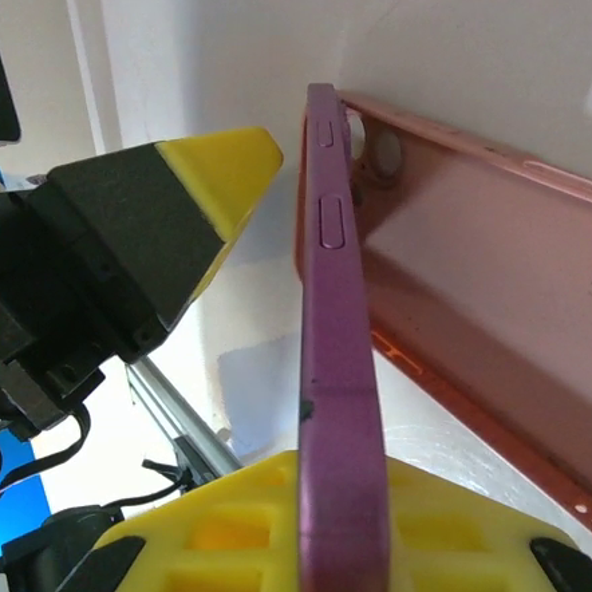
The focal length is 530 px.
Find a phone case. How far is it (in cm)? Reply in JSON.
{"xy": [576, 315], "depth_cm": 12.1}
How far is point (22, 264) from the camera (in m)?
0.150
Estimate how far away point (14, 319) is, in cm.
14.0
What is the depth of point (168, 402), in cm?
51.3
